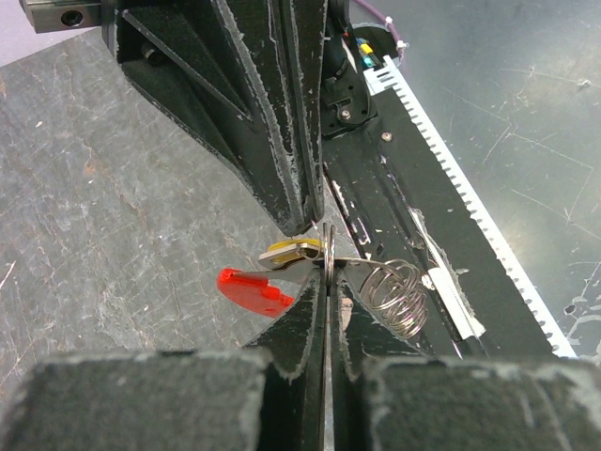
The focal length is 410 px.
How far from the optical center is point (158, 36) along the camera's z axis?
0.392 ft

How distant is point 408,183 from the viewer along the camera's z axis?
41.6 cm

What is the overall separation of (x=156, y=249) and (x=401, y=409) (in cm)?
45.9

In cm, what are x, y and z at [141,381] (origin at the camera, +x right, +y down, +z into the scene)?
(-1.3, 1.2, 3.3)

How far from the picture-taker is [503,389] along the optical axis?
0.099ft

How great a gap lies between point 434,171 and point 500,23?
0.225m

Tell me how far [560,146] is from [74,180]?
561 mm

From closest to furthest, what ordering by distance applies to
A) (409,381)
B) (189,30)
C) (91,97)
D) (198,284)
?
(409,381), (189,30), (198,284), (91,97)

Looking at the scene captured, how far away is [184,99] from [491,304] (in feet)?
1.049

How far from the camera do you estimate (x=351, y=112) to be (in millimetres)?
460

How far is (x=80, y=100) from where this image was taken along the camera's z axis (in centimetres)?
58.2

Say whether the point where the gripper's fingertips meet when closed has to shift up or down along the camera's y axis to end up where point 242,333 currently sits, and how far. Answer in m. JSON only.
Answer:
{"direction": "down", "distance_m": 0.085}

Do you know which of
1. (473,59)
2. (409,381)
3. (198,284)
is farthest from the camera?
(473,59)

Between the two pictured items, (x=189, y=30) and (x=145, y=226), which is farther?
(x=145, y=226)

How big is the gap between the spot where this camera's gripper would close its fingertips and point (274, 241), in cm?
28.3

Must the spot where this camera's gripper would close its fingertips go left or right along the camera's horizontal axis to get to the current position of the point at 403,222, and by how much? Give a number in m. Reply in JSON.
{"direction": "right", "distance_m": 0.094}

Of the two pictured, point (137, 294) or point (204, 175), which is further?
point (204, 175)

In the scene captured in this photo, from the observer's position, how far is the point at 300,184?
0.124m

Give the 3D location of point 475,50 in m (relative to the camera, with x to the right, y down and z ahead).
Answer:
(0.208, -0.208, 0.465)

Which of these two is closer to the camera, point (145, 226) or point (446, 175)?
point (446, 175)

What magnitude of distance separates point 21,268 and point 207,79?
0.479 m

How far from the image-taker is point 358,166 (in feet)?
1.445

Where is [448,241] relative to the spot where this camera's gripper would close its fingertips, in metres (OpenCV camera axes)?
(0.133, -0.003, 0.234)

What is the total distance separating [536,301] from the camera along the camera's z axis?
1.127 ft

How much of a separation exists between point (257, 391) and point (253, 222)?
0.414m

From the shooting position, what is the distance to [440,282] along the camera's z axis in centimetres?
37.1

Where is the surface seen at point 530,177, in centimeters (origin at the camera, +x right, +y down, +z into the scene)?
(23.1, -4.9, 38.9)
